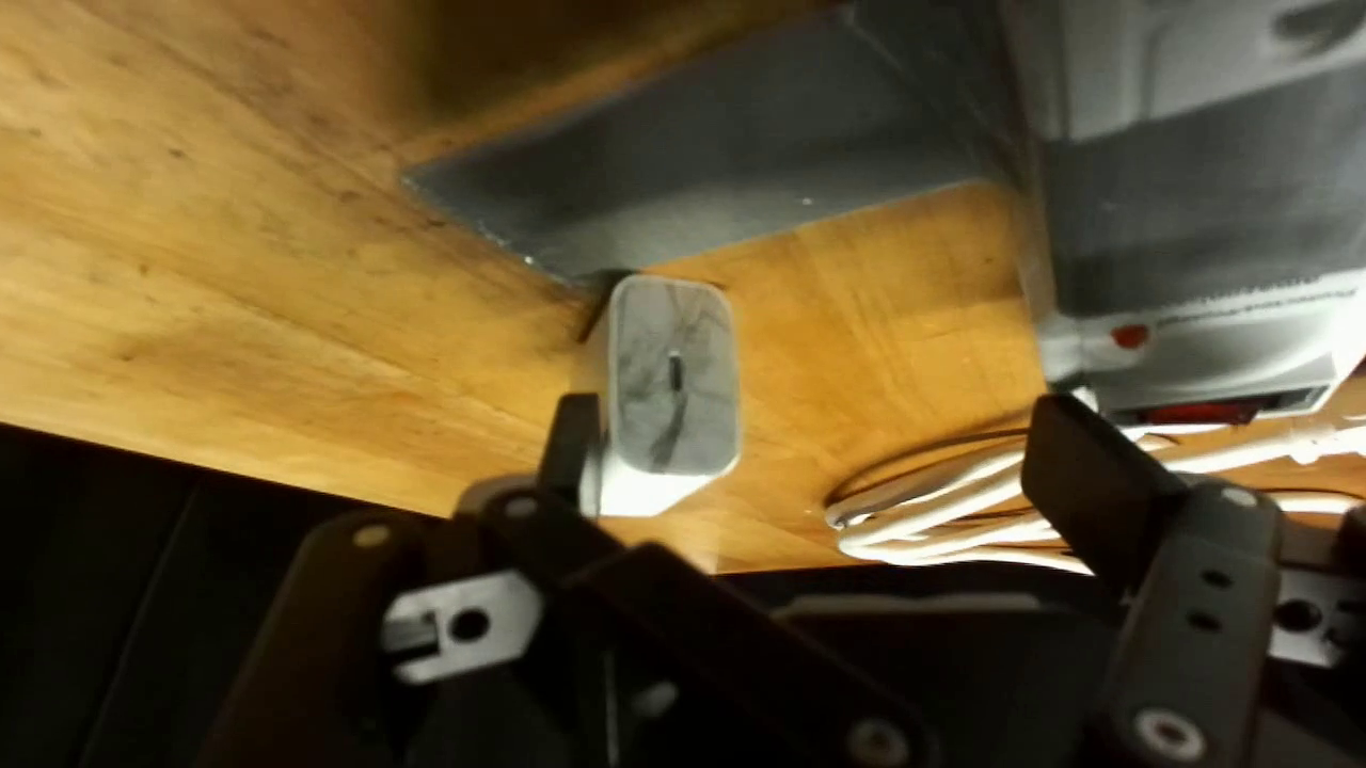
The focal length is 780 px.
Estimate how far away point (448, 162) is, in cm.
12.7
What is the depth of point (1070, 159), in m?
0.082
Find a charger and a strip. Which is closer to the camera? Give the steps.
Charger: pixel (663, 394), depth ≈ 15.5 cm
Strip: pixel (1239, 358), depth ≈ 12.4 cm
Depths: 12.4 < 15.5
Closer to the camera: strip
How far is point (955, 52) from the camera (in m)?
0.104
